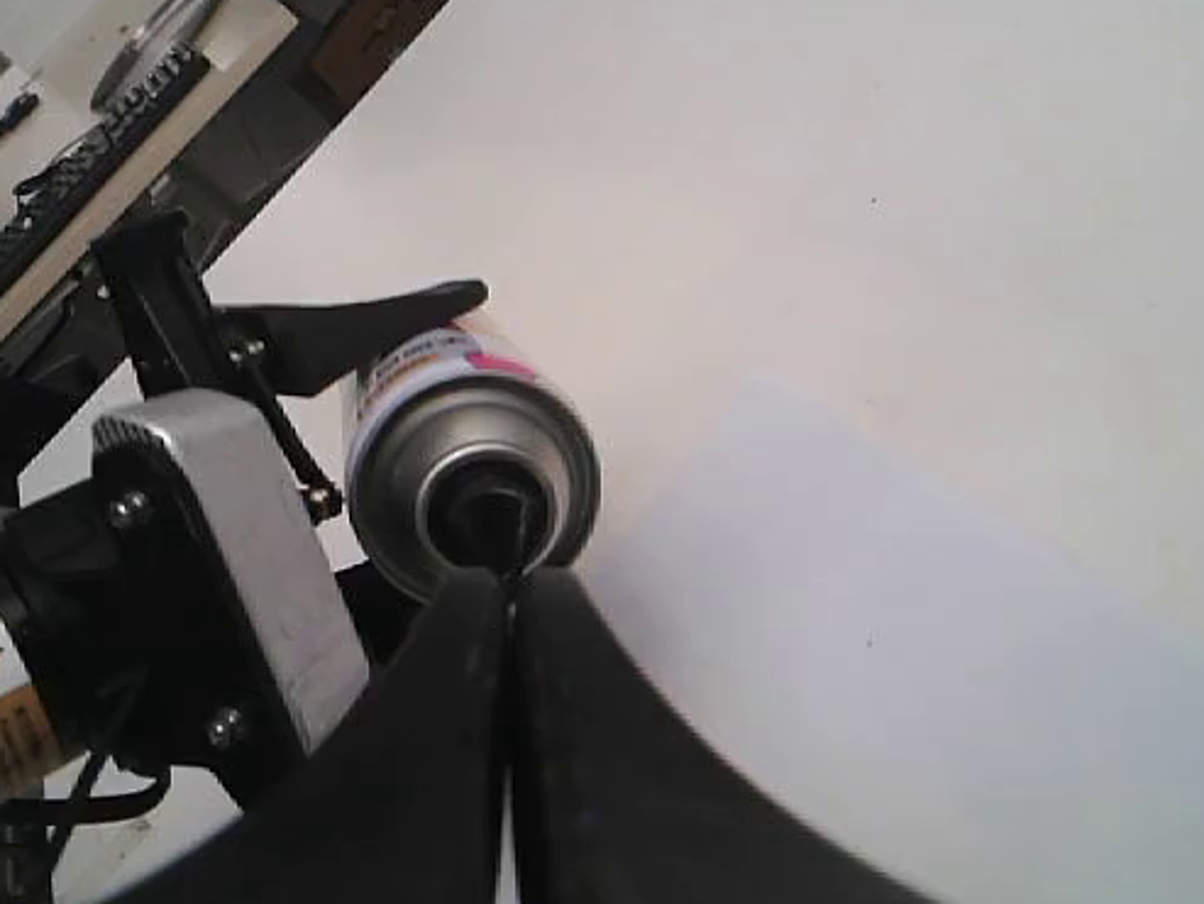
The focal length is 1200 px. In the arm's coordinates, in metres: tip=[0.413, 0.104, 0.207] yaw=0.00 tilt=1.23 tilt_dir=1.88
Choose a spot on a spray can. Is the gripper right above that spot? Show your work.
Spray can: at (472, 467)
Going straight down, the gripper lands: below the image
Offset right in the image ≈ -0.066 m
Offset up in the image ≈ 0.113 m
Image right, in the arm's axes = (cos(yaw), sin(yaw)) = (cos(0.00), sin(0.00)) = (1.000, 0.000)
Image up, in the arm's axes = (-sin(yaw), cos(yaw)) = (0.000, 1.000)
Move = offset right × image right + offset up × image up = -0.066 × (1.000, 0.000) + 0.113 × (0.000, 1.000) = (-0.066, 0.113) m
Goal = tip + move = (0.413, 0.104) + (-0.066, 0.113) = (0.347, 0.217) m
Length of the move = √((-0.066)² + 0.113²) = 0.131 m
Lined up (within 0.02 m)? 0.131 ≥ 0.02, so no
